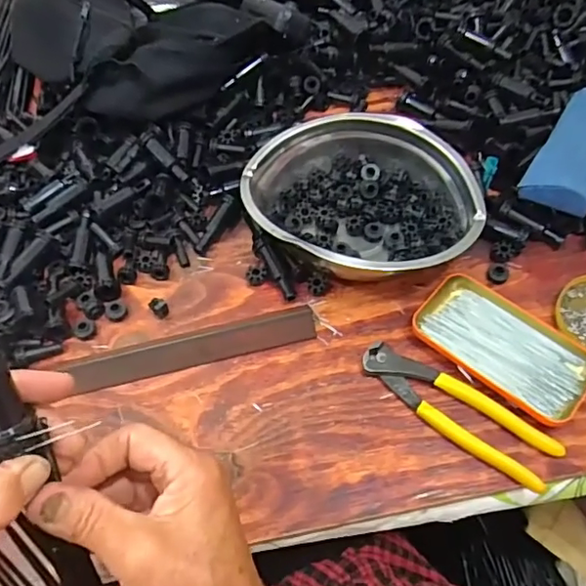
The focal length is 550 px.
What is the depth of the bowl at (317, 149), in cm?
52.2
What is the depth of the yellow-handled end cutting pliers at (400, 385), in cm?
44.1
